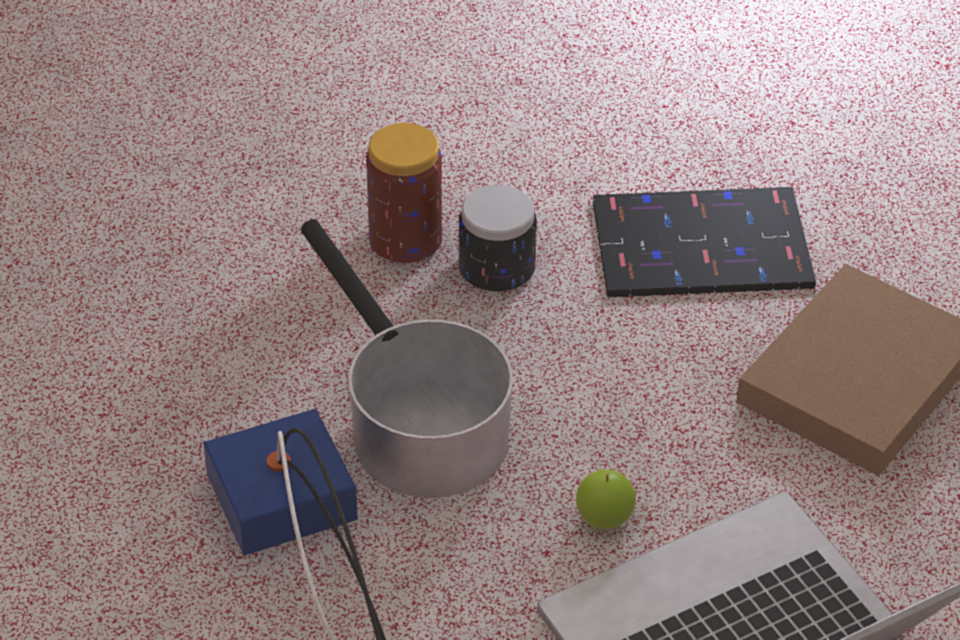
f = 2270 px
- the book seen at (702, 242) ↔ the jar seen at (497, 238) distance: 0.26 metres.
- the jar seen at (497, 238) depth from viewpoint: 2.52 metres.
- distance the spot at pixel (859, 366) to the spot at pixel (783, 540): 0.24 metres.
